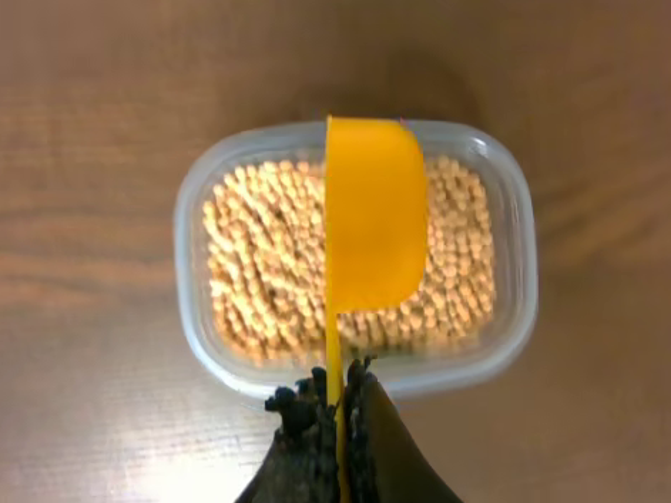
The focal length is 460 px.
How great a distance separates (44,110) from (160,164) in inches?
2.86

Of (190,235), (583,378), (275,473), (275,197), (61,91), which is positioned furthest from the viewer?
(583,378)

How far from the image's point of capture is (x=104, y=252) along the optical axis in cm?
26.4

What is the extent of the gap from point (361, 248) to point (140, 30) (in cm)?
22.4

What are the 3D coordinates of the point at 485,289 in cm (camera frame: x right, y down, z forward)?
(7.3, 1.9, 22.6)

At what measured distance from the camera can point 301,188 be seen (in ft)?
0.74

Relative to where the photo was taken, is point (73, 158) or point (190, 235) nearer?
point (190, 235)

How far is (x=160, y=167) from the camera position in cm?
26.7

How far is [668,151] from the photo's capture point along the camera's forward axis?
29.6 centimetres

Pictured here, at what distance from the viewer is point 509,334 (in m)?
0.21

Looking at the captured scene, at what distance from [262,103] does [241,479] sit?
0.22m

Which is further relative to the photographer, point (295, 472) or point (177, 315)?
point (177, 315)

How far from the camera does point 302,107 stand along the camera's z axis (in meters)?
0.27

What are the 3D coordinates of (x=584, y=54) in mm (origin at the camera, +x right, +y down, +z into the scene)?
(157, -124, 291)

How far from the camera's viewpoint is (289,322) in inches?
8.71

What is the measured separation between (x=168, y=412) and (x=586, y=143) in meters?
0.30

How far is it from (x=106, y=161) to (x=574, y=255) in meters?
0.29

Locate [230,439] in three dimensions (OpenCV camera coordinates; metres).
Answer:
(-0.062, 0.110, 0.270)

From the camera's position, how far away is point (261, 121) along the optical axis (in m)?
0.27

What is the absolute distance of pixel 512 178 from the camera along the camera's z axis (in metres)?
0.21

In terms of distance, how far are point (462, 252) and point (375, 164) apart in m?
0.11

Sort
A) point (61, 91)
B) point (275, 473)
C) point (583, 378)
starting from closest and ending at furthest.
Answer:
1. point (275, 473)
2. point (61, 91)
3. point (583, 378)

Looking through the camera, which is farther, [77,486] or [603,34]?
[603,34]
